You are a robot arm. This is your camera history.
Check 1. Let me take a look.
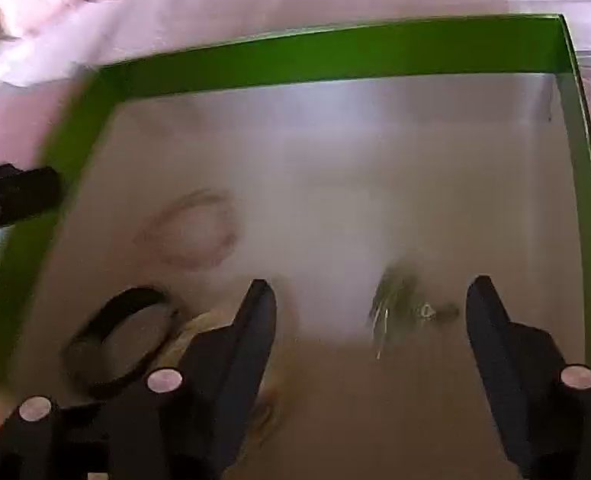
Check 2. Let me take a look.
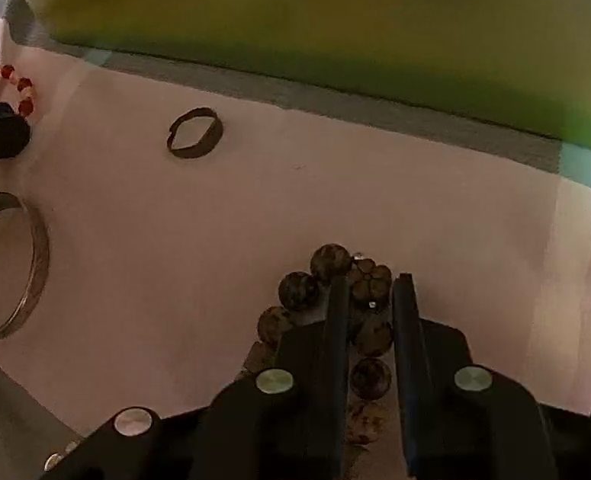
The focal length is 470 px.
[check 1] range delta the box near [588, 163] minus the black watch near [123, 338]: -12.0 centimetres
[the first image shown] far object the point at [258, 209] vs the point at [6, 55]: the point at [6, 55]
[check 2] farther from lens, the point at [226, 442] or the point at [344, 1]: the point at [344, 1]
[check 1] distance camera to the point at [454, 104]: 22.6 centimetres
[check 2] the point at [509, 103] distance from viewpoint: 13.2 centimetres
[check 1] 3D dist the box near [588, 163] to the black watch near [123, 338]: 24.4 centimetres
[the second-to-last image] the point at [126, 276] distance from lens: 27.4 centimetres
